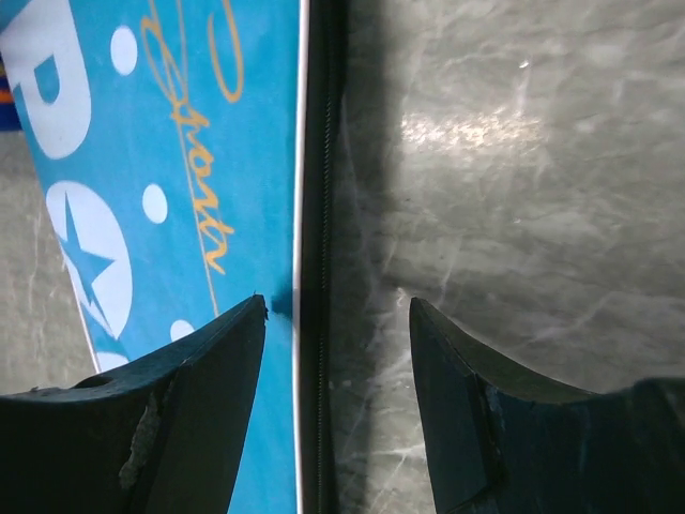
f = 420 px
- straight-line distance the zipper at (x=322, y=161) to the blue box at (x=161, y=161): 8.6 centimetres.
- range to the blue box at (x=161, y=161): 18.8 centimetres.
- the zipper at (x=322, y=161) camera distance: 14.7 centimetres.
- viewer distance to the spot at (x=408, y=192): 15.0 centimetres.
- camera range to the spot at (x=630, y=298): 11.9 centimetres.
